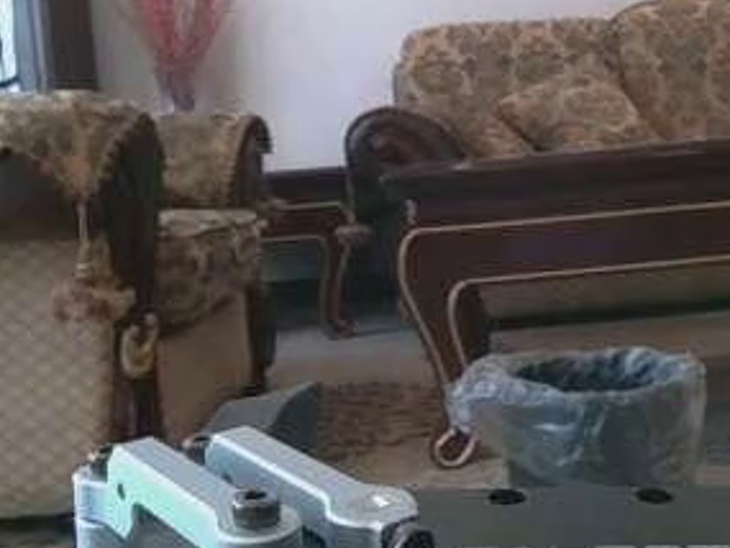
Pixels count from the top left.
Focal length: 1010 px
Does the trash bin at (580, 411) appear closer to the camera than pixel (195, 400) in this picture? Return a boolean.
True
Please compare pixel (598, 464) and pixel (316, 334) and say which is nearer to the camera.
Pixel (598, 464).
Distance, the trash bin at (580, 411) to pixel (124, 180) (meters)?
0.79 m.
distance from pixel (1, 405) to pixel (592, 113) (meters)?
2.16 m.
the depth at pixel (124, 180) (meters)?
1.55 m.
